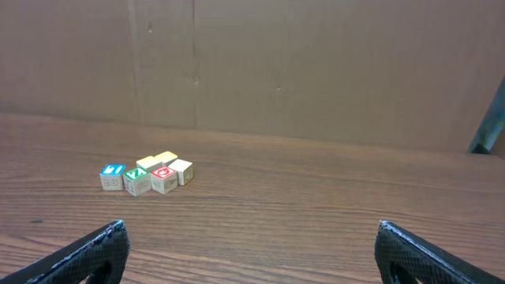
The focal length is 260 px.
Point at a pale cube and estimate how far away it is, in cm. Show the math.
Position in the image: (111, 174)
Opposite edges: (112, 164), (112, 190)
Size in the image = 190 - 164 = 26 px
Real size ≈ 4.1 cm
Distance = focal length * real size / size in the image = 260 * 4.1 / 26 = 41.0 cm
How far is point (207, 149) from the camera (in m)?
0.548
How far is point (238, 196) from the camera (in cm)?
41.0
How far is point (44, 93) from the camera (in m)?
0.655
